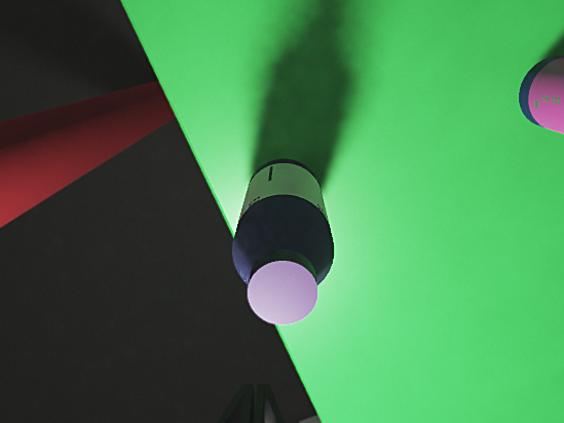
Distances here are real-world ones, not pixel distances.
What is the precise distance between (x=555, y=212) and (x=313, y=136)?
0.18 meters

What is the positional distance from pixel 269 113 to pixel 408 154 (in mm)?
99

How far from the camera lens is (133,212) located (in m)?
1.30

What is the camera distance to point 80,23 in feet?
3.85

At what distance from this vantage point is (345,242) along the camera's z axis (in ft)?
1.25

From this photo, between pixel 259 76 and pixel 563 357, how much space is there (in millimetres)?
316

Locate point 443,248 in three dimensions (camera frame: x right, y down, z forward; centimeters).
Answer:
(11.8, 2.7, 38.3)

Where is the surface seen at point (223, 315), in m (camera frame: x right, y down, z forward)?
(-0.155, 0.276, 1.389)

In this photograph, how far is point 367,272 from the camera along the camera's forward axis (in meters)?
0.39

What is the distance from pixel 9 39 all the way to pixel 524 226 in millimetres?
1197

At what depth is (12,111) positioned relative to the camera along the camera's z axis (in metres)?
1.23

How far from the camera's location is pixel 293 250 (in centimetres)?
23.5

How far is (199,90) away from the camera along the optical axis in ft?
1.15

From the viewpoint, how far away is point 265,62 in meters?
0.34

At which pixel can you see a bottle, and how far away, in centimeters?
[283, 241], 23.8 centimeters
